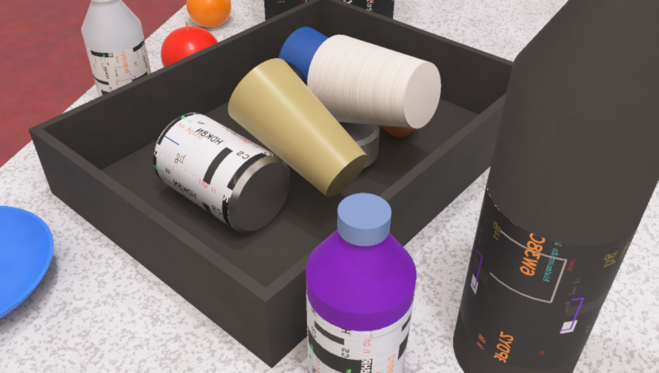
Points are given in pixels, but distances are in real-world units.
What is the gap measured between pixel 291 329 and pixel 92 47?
374mm

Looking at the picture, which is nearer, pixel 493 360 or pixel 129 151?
pixel 493 360

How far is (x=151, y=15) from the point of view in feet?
8.634

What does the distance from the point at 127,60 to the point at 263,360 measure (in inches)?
14.16

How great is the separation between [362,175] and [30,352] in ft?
1.083

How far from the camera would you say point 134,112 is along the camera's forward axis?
626mm

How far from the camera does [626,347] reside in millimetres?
469

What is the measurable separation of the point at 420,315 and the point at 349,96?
203 mm

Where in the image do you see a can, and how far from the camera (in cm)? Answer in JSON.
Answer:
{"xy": [221, 172], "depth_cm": 51.8}

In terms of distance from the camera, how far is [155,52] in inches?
32.41

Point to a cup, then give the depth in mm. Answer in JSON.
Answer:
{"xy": [373, 84], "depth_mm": 544}

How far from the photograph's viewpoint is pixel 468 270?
0.418 m

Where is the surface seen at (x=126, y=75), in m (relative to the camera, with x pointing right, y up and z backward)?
(-0.214, 0.117, -0.655)

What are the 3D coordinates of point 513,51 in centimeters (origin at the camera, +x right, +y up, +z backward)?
(24.6, 18.1, -83.1)

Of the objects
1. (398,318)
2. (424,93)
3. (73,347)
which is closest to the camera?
(398,318)

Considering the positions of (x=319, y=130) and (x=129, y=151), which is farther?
(x=129, y=151)

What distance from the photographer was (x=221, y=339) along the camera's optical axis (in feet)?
1.549

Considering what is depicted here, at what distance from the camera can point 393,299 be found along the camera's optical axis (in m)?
0.356

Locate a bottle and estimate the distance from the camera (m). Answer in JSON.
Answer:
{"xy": [359, 293], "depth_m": 0.351}

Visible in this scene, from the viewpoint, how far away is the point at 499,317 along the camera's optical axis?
39.2 cm
